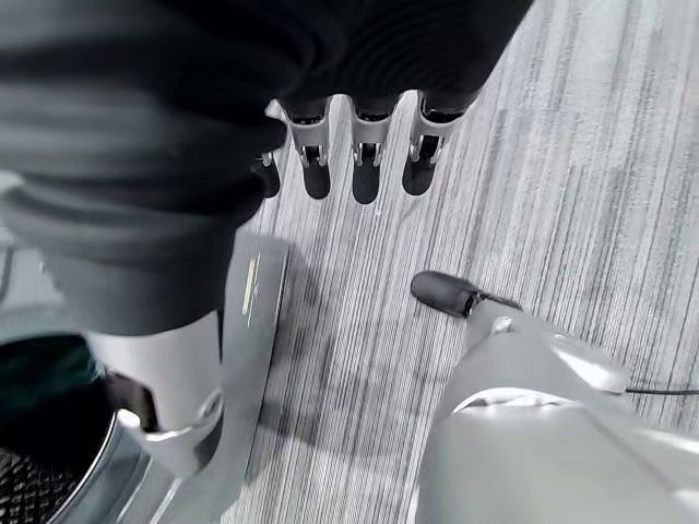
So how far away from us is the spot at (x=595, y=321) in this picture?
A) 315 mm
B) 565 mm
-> B
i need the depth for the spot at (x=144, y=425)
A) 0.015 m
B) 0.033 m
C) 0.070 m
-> C
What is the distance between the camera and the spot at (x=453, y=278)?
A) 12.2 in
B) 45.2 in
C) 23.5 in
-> C
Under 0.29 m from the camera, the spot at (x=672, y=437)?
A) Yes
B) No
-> A
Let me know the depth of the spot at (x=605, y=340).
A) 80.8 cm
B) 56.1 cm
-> B
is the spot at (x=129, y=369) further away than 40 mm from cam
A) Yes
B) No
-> A
